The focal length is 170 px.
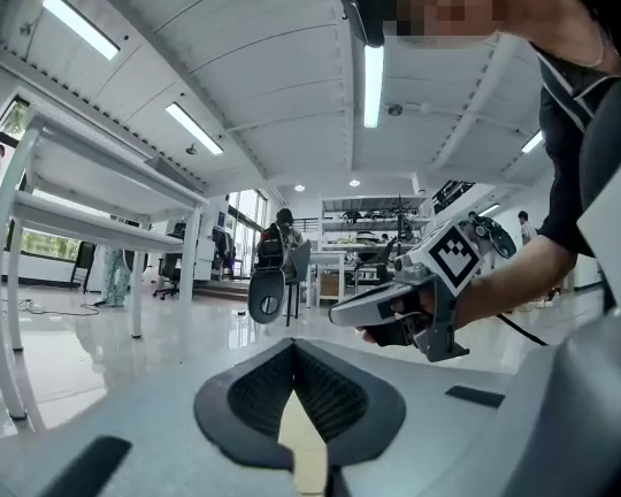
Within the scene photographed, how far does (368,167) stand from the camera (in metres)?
3.61

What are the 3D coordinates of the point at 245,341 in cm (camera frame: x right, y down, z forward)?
(-42.9, 62.9, 103.3)

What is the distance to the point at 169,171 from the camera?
0.54 metres

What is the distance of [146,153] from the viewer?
2385mm

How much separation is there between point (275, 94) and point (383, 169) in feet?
8.63

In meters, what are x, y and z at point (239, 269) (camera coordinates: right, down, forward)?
(-2.274, 0.687, 5.277)

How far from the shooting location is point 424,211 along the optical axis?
3077mm

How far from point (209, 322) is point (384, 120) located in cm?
367.8

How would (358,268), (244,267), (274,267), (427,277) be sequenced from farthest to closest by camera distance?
(244,267) > (358,268) > (274,267) > (427,277)

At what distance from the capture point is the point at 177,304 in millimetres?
1913

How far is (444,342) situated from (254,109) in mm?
3207

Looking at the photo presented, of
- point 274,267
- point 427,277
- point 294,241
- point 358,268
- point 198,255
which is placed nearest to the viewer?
point 427,277

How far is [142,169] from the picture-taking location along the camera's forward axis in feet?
1.34

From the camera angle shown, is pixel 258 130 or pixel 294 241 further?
pixel 258 130

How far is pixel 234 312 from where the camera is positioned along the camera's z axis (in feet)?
6.30

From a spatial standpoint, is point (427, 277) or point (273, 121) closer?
point (427, 277)

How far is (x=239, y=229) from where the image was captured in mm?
5380

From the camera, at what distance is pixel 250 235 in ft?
18.36

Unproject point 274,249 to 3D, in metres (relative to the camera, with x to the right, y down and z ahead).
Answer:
(-0.322, 0.004, 1.523)

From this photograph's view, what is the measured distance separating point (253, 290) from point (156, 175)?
109.7cm

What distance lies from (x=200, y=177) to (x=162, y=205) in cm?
423.6

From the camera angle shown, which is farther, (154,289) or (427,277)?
(154,289)

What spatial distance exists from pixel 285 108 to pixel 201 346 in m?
3.11
